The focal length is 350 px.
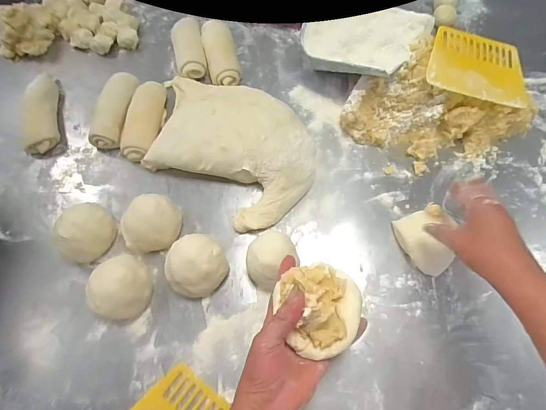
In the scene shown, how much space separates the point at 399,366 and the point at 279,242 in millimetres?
233

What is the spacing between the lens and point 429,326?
484 millimetres

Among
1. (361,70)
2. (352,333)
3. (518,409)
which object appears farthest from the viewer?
(361,70)

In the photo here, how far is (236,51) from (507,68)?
465 mm

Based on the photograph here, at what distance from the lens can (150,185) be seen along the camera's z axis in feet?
1.875

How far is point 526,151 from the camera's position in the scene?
576mm

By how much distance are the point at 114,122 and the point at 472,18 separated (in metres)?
0.705

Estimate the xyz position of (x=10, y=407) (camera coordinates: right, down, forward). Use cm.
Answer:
(-34.4, 26.5, 45.4)

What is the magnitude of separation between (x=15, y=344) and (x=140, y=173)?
301 mm

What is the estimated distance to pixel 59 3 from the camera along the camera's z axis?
0.677 m

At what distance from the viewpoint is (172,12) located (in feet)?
2.338

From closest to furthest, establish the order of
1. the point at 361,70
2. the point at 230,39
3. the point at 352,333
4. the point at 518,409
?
the point at 352,333 < the point at 518,409 < the point at 361,70 < the point at 230,39

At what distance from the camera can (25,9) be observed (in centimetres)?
62.2

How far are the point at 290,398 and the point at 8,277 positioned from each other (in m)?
0.469

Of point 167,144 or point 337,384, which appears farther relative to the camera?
point 167,144

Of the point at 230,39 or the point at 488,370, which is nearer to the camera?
the point at 488,370

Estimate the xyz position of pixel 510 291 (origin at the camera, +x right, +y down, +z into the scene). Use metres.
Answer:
(0.235, 0.086, 0.342)

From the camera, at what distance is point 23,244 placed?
544 mm

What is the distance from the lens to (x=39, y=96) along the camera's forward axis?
596 mm

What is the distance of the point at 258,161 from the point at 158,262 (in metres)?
0.216

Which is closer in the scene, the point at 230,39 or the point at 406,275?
the point at 406,275

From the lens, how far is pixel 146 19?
0.699 meters

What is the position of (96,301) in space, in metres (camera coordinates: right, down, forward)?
(-0.229, 0.125, 0.447)
